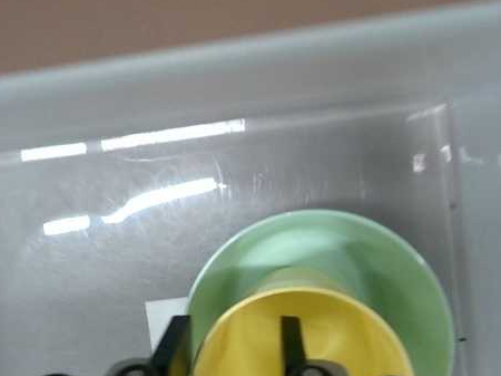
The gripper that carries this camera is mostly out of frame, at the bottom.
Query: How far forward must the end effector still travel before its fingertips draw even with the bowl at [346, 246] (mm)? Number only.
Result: 43
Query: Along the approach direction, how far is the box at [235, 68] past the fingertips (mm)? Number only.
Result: 25
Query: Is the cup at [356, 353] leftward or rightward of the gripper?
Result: right
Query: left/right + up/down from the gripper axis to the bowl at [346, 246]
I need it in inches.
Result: 2.0 right, 1.4 up
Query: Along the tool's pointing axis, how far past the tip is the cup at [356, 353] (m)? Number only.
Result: 0.024
